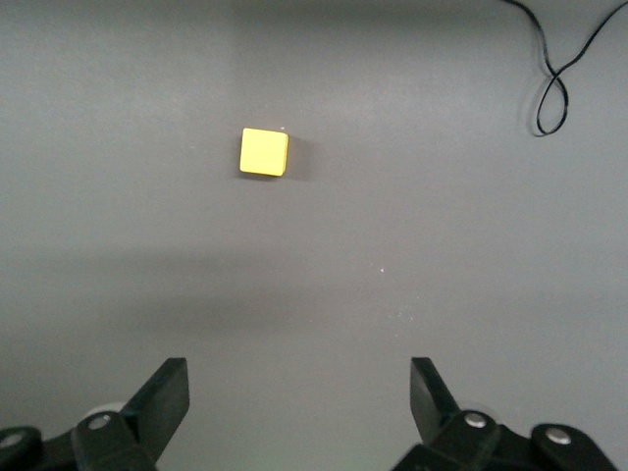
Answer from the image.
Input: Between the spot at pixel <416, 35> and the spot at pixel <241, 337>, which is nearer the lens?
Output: The spot at pixel <416, 35>
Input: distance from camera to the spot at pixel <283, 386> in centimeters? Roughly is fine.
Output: 57 cm
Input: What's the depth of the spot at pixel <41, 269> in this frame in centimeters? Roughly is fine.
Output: 52 cm
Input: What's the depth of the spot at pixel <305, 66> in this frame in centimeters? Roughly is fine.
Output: 47 cm
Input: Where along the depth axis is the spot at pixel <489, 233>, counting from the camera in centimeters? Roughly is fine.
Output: 53 cm
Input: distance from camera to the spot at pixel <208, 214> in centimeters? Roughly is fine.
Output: 51 cm
